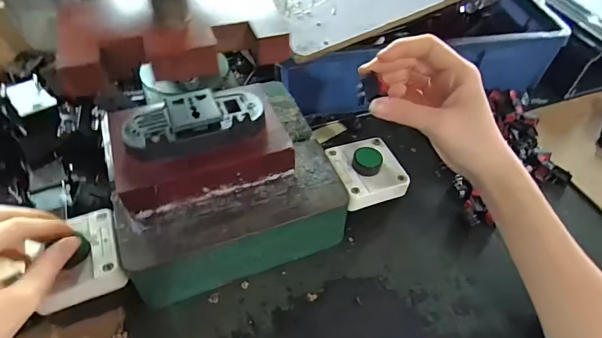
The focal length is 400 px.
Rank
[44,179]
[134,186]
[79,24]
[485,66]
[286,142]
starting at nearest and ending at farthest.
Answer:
[79,24], [134,186], [286,142], [44,179], [485,66]

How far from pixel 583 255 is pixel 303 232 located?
0.737ft

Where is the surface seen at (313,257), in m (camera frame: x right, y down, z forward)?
(0.013, 0.087, 0.384)

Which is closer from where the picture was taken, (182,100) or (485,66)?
(182,100)

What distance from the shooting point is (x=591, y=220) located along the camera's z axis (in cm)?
41.8

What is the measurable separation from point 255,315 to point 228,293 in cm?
3.2

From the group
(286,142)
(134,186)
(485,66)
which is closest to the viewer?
(134,186)

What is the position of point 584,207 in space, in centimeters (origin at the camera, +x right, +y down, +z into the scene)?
(31.2, 4.2, 42.3)

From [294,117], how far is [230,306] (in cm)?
19.8

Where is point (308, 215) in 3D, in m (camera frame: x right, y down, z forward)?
(0.007, 0.042, 0.348)

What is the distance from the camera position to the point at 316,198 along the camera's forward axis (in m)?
0.349

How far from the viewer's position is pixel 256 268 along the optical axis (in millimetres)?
355

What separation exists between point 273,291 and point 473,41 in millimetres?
355

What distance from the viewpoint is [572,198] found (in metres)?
0.434

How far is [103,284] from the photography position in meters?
0.309

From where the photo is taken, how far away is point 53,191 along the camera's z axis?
386 millimetres

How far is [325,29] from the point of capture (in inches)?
15.10

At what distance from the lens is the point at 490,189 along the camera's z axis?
31.2 cm

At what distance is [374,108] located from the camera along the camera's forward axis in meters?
0.294

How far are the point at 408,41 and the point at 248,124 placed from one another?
0.142 m

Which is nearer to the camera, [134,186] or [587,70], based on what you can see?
[134,186]

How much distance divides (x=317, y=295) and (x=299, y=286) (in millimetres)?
18

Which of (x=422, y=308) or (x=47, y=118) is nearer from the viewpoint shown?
(x=422, y=308)
